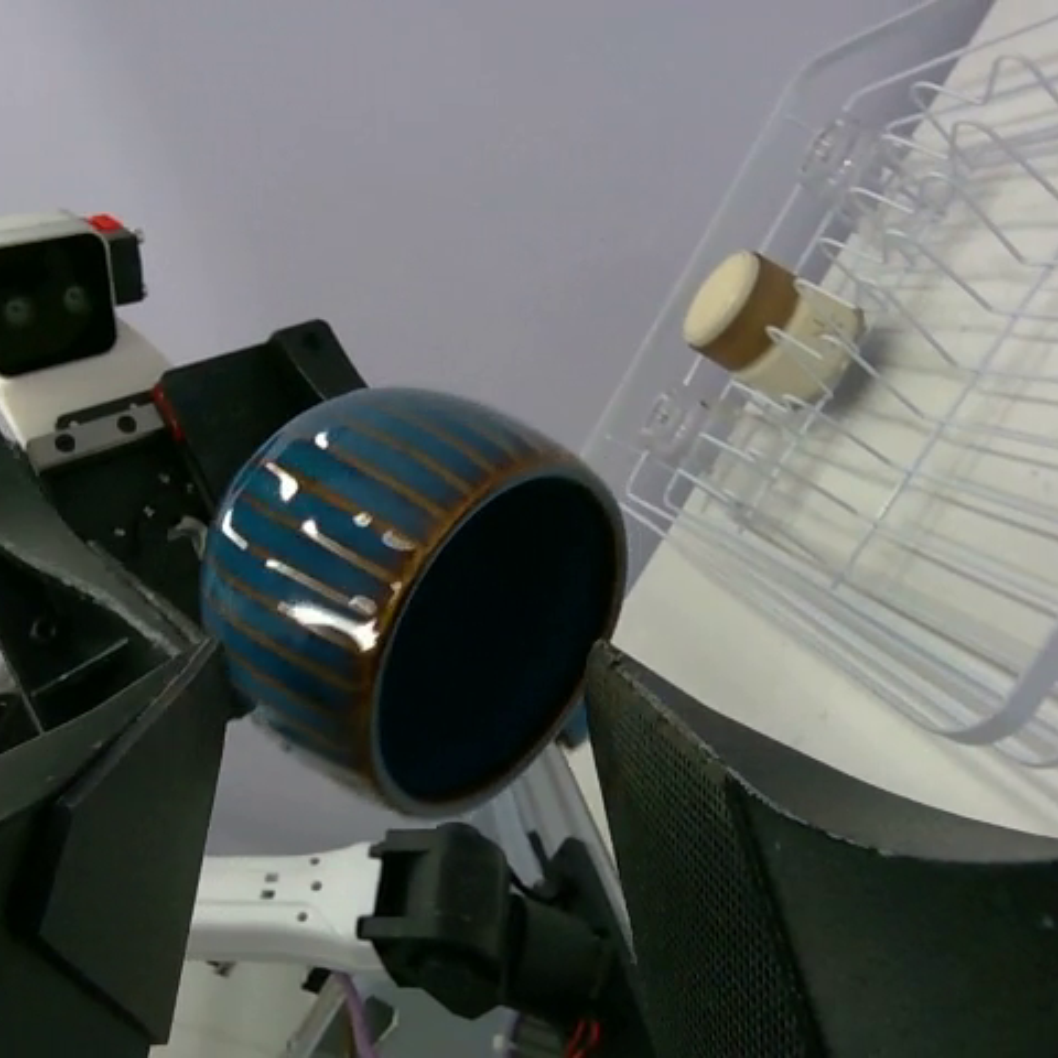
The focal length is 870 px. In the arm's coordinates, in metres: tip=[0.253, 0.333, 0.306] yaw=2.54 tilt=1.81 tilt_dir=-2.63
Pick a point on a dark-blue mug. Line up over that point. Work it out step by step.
Dark-blue mug: at (415, 567)
Spot straight below the gripper: right of the image
Gap right in the image ≈ 0.017 m, after correcting for the viewing angle (in raw pixels, the point is left of the landing spot)
Gap up in the image ≈ -0.007 m
Image right, in the arm's axes = (cos(yaw), sin(yaw)) = (cos(2.54), sin(2.54)) = (-0.824, 0.566)
Image up, in the arm's axes = (-sin(yaw), cos(yaw)) = (-0.566, -0.824)
Move = gap right × image right + gap up × image up = 0.017 × (-0.824, 0.566) + (-0.007) × (-0.566, -0.824) = (-0.010, 0.015) m
New position = tip + move = (0.253, 0.333) + (-0.010, 0.015) = (0.243, 0.348) m
Length of the move = √((-0.010)² + 0.015²) = 0.018 m
Already lined up (within 0.02 m)? 0.018 < 0.02, so yes
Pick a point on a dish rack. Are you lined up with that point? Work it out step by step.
Dish rack: at (904, 519)
Spot straight below the gripper: right of the image
Gap right in the image ≈ 0.056 m, after correcting for the viewing angle (in raw pixels, the point is left of the landing spot)
Gap up in the image ≈ 0.300 m
Image right, in the arm's axes = (cos(yaw), sin(yaw)) = (cos(2.54), sin(2.54)) = (-0.824, 0.566)
Image up, in the arm's axes = (-sin(yaw), cos(yaw)) = (-0.566, -0.824)
Move = gap right × image right + gap up × image up = 0.056 × (-0.824, 0.566) + 0.300 × (-0.566, -0.824) = (-0.216, -0.216) m
New position = tip + move = (0.253, 0.333) + (-0.216, -0.216) = (0.037, 0.117) m
Length of the move = √((-0.216)² + (-0.216)²) = 0.305 m
Lined up (within 0.02 m)? 0.305 ≥ 0.02, so no
